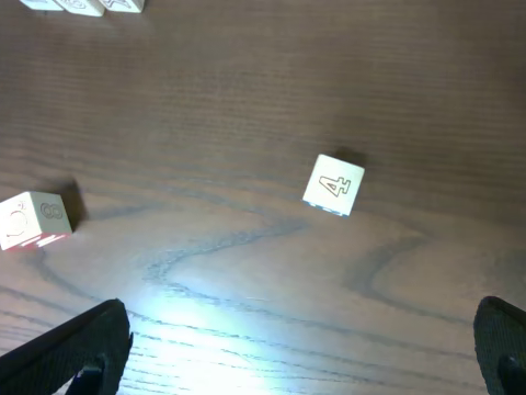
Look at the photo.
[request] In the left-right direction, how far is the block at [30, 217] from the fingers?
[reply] Left 6.9 in
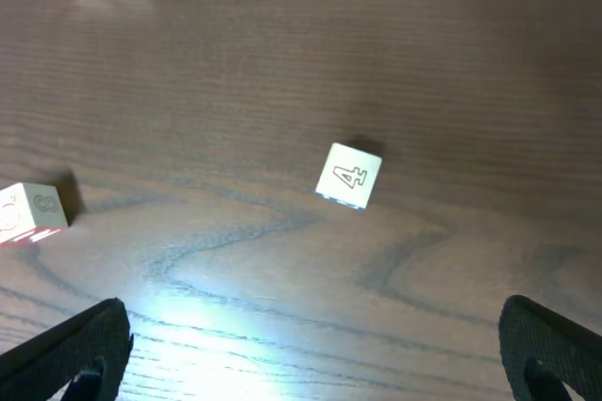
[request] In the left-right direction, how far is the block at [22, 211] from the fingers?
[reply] Left 6.9 in
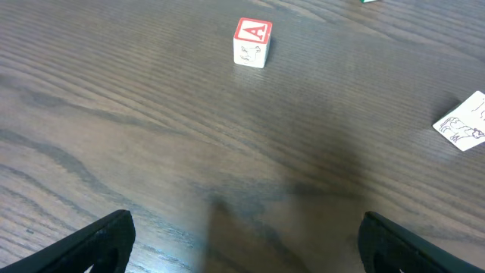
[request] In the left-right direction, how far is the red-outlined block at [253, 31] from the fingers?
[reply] Right 0.3 in
